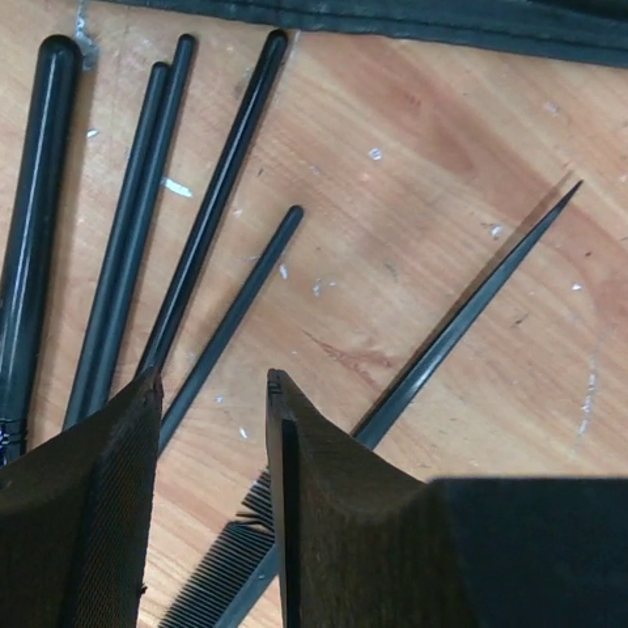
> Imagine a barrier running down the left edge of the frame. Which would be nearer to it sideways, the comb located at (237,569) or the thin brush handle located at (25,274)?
The thin brush handle
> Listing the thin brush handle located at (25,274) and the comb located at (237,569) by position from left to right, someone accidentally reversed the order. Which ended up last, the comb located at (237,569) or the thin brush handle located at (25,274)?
The thin brush handle
